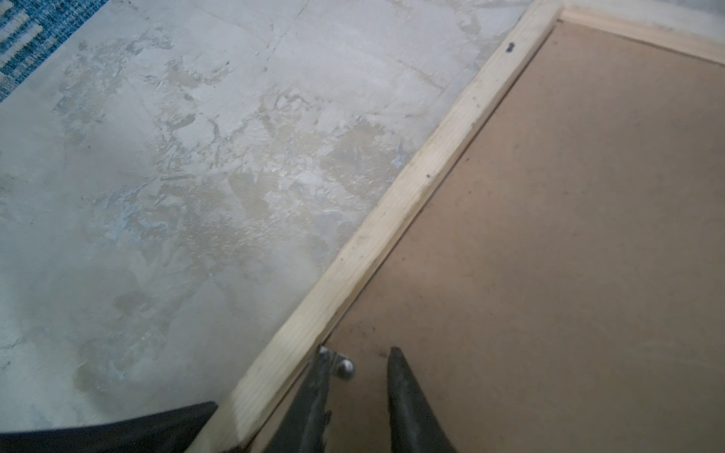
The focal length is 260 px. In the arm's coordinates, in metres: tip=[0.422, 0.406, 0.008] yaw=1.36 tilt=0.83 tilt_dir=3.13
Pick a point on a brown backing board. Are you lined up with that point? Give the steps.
Brown backing board: at (550, 234)
Where the gripper would land if it went straight down: (362, 363)
Offset right in the picture ≈ 0.084 m
Offset up in the picture ≈ 0.049 m
Picture right, in the arm's axes = (cos(yaw), sin(yaw)) = (cos(1.36), sin(1.36)) = (0.209, 0.978)
Picture up, in the arm's axes = (-sin(yaw), cos(yaw)) = (-0.978, 0.209)
Move = offset right × picture right + offset up × picture up = 0.084 × (0.209, 0.978) + 0.049 × (-0.978, 0.209) = (-0.030, 0.092) m
New position = tip + move = (0.422, 0.406) + (-0.030, 0.092) = (0.392, 0.498) m
Length of the move = √((-0.030)² + 0.092²) = 0.097 m
Lined up (within 0.02 m)? 0.097 ≥ 0.02, so no
